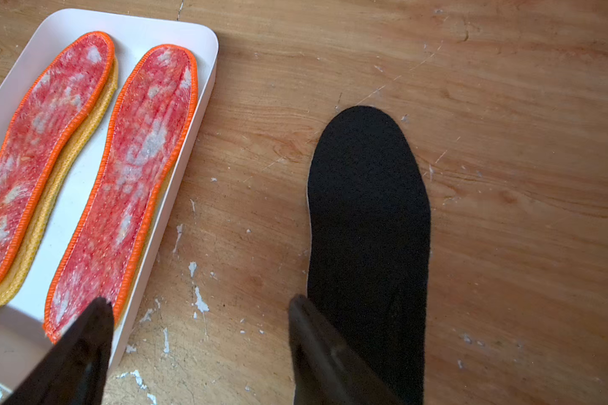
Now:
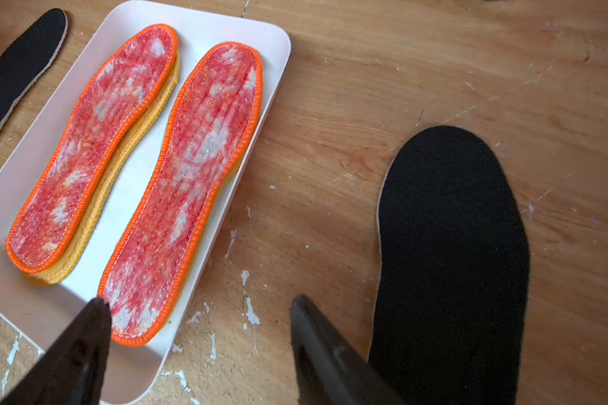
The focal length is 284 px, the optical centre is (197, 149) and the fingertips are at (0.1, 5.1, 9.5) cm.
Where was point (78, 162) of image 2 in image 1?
[17, 177]
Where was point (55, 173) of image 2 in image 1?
out of view
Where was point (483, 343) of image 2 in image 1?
[398, 293]
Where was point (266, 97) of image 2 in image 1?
[200, 94]
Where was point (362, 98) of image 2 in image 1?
[289, 87]
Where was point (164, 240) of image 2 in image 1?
[110, 244]
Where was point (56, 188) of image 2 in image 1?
out of view
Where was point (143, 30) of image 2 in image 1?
[79, 38]
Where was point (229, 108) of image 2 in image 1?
[167, 108]
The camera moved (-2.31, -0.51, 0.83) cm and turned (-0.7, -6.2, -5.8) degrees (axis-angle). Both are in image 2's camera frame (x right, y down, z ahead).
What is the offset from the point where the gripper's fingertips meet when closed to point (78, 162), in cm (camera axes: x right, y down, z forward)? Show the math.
Same point in image 1: (17, 177)
Lens distortion: small
With the camera's turn undone = (17, 177) rotated by (0.7, 6.2, 5.8) degrees = (56, 156)
Shift in x = 56 − 78 = -22 px
Pixels from centre = 56 − 197 = -141 px
Depth = (focal length × move right − pixels from centre × move ahead) ÷ shift = (284 × (-2.31) − (-141) × 0.83) ÷ (-22) = (-656.04 − (-117.03)) ÷ (-22) = -539.01 ÷ (-22) = 24.5 cm
Right of the camera = (x − centre x) × depth ÷ focal length = (78 − 197) × 24.5 ÷ 284 = -10.3 cm
Down from the camera = (y − centre y) × depth ÷ focal length = (162 − 149) × 24.5 ÷ 284 = 1.1 cm
From the fingertips = (right, down, depth) − fingertips = (-10.3, 1.1, 24.5) − (0.1, 5.1, 9.5) = (-10.4, -4.0, 15.0) cm
Would the fingertips close on that exact spot? no
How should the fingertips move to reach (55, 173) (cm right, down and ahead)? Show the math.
Same point in image 1: out of view, so can't triangulate
Estimated depth ≈ 25.2 cm
Right of the camera = (x − centre x) × depth ÷ focal length = (55 − 197) × 25.2 ÷ 284 = -12.6 cm
Down from the camera = (y − centre y) × depth ÷ focal length = (173 − 149) × 25.2 ÷ 284 = 2.1 cm
From the fingertips = (right, down, depth) − fingertips = (-12.6, 2.1, 25.2) − (0.1, 5.1, 9.5) = (-12.7, -3.0, 15.7) cm
Would the fingertips close on that exact spot? no
